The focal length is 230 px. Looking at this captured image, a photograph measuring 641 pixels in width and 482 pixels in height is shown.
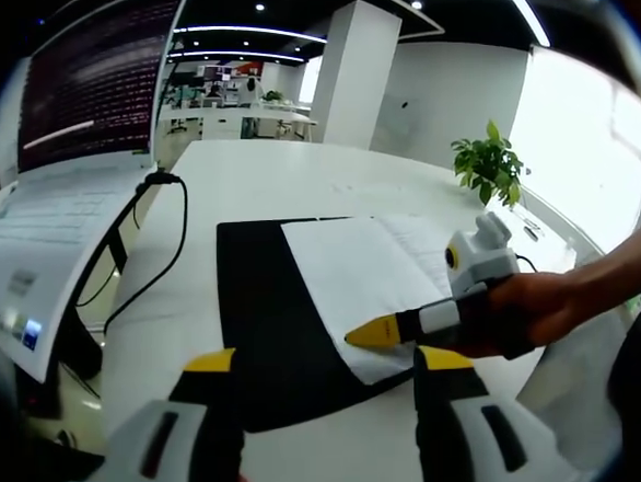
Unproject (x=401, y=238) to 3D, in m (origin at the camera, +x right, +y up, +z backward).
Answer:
(0.157, 0.006, -0.426)

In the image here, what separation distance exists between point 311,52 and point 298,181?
7224mm

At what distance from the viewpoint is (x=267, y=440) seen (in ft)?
0.435

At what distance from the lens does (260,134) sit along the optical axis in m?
4.458

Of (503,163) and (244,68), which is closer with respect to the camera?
(503,163)

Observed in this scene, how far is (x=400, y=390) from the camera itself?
18.9 centimetres

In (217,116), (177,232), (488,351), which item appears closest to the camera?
(488,351)

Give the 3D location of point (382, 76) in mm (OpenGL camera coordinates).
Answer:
(796, 2196, -2413)

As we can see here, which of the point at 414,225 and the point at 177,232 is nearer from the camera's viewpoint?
the point at 177,232

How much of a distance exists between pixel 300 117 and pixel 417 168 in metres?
1.817

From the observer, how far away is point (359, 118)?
2744mm

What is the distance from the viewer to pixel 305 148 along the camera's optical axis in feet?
3.160

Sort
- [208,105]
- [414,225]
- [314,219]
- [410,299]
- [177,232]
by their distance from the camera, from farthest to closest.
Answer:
[208,105] > [414,225] > [314,219] > [177,232] > [410,299]

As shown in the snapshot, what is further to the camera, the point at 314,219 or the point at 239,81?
the point at 239,81

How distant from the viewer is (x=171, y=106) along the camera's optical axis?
3883 millimetres

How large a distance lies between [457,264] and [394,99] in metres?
3.796

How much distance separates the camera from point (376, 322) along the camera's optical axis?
198mm

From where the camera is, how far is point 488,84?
1.730 metres

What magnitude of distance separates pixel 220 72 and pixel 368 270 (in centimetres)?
523.5

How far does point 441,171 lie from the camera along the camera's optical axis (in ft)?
4.371

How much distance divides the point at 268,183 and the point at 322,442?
0.529 meters

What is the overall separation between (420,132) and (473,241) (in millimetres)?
3260

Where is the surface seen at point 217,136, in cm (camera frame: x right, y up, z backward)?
(-102.2, 103.1, -194.6)
